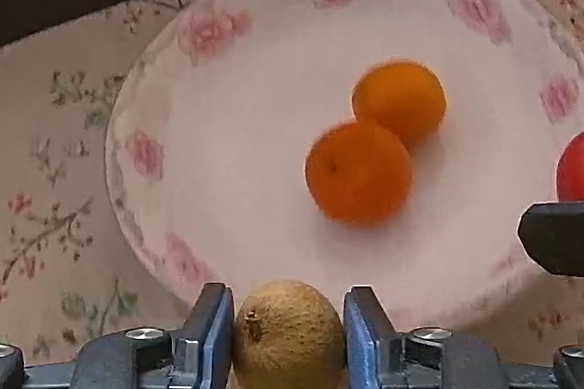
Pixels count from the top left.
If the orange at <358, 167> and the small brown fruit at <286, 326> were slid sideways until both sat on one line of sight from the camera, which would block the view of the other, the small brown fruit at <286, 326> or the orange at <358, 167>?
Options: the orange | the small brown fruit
the small brown fruit
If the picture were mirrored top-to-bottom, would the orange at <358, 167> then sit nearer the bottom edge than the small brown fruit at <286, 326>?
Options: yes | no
yes
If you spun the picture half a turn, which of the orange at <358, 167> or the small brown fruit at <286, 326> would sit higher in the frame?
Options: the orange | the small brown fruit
the small brown fruit
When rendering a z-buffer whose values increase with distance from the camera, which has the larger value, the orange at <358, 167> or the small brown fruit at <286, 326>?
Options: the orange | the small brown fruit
the orange
